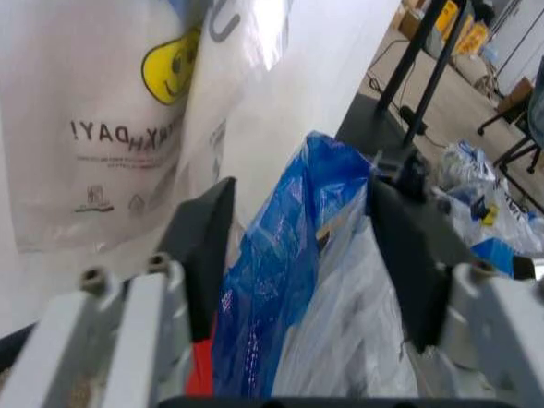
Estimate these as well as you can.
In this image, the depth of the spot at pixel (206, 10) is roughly 27.7 centimetres.
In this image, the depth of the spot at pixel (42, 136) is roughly 26.6 centimetres.
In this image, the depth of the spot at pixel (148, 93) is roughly 30.0 centimetres.
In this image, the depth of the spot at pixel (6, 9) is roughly 21.0 centimetres.
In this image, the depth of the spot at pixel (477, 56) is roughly 393.5 centimetres.
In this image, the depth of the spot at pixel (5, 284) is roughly 34.5 centimetres.
